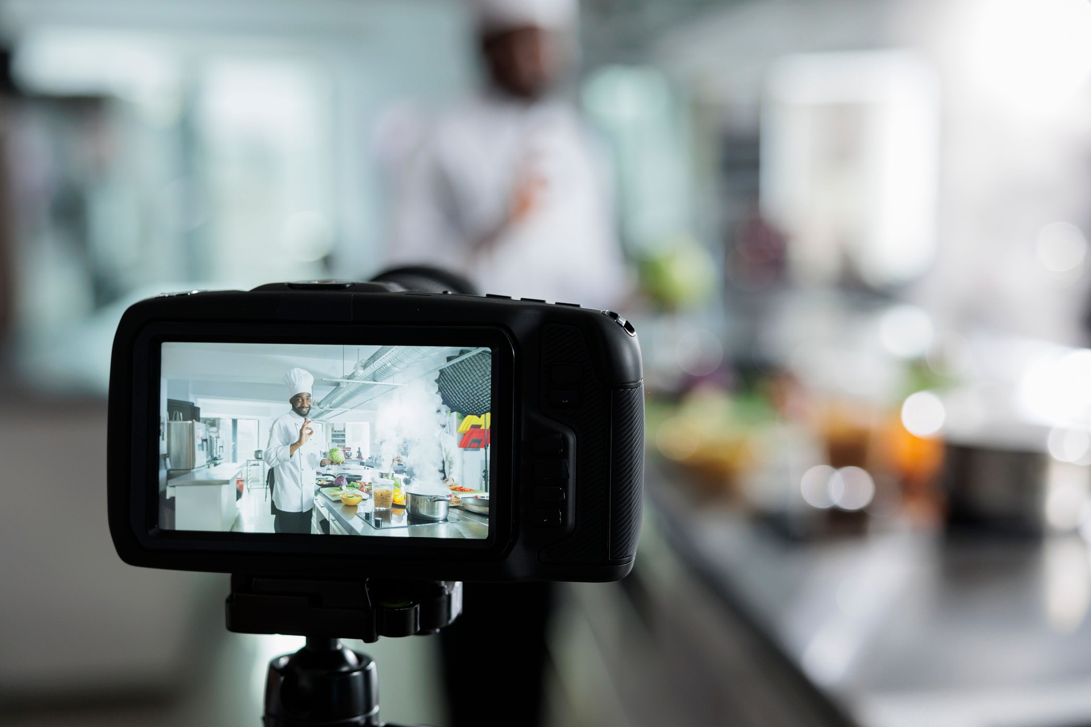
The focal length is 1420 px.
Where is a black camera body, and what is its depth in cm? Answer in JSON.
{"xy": [527, 447], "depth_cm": 47.2}
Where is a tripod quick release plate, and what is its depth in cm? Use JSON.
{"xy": [341, 607], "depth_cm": 48.2}
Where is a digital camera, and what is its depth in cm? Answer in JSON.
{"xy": [379, 438], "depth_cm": 47.0}
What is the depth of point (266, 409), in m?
0.47
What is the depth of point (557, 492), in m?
0.47
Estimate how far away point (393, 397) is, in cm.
46.6
